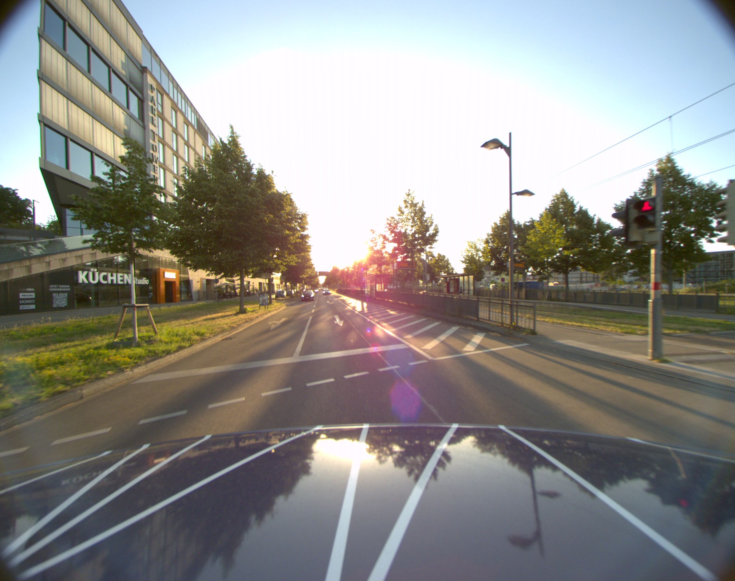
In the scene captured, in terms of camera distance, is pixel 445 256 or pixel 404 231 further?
pixel 445 256

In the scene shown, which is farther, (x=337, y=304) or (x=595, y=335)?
(x=337, y=304)

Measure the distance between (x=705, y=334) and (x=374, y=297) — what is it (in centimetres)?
2497

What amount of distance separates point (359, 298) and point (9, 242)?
3145cm

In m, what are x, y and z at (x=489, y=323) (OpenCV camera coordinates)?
(4.98, 1.32, 10.74)

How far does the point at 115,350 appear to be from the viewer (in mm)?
6736

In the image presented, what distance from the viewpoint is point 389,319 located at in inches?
555

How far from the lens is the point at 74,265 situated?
65.6 feet

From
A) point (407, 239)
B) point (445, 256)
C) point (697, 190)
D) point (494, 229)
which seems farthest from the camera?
point (494, 229)

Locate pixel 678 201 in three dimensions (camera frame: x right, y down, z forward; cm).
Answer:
(2492, -713, 2123)

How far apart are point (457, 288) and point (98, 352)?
35091 millimetres

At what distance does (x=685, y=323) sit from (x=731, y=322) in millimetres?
2144

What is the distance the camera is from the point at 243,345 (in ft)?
28.2

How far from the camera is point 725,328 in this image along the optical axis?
9.44m

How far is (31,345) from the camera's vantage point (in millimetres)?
7551

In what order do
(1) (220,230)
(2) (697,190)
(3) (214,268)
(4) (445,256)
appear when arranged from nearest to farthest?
(1) (220,230) < (3) (214,268) < (2) (697,190) < (4) (445,256)

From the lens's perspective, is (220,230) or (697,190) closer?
(220,230)

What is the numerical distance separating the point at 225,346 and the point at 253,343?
0.87 m

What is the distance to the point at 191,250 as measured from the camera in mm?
15218

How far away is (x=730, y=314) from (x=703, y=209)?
1558cm

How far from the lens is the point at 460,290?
1366 inches

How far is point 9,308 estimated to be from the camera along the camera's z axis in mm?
15993

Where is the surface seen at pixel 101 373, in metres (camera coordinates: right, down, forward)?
(-5.36, 1.67, 5.26)
